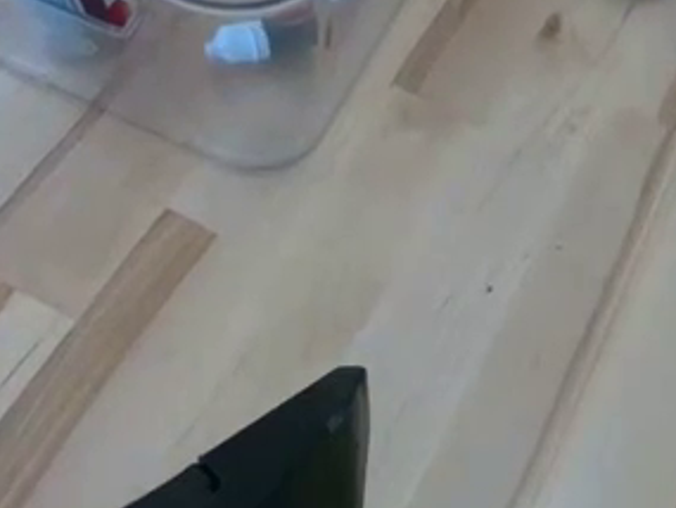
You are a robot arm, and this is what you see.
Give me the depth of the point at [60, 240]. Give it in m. 0.299
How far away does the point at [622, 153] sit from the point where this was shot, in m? 0.319
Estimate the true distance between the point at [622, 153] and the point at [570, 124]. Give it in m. 0.026
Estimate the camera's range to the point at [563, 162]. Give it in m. 0.316
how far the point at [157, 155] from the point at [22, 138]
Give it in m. 0.050
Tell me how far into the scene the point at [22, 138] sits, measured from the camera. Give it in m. 0.316
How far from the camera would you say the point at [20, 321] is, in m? 0.287
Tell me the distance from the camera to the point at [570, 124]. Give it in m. 0.324
